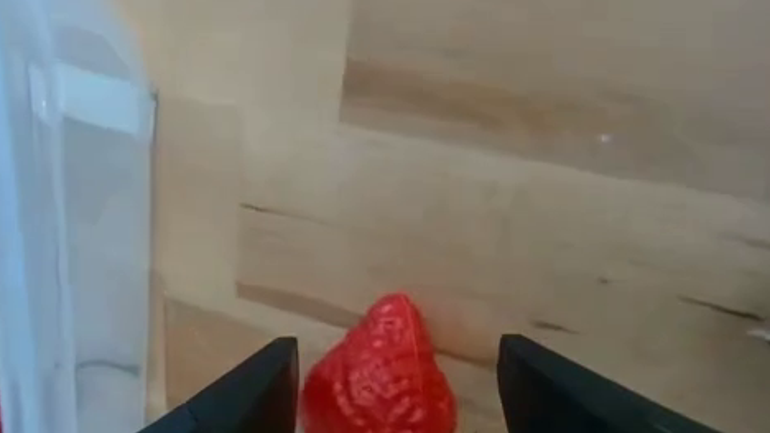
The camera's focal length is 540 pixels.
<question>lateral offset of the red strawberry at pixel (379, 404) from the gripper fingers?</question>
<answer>left by 0.5 cm</answer>
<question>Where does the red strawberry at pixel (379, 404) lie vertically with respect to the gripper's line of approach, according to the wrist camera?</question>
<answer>down by 0.6 cm</answer>
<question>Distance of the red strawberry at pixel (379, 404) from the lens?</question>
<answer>10.5 cm</answer>
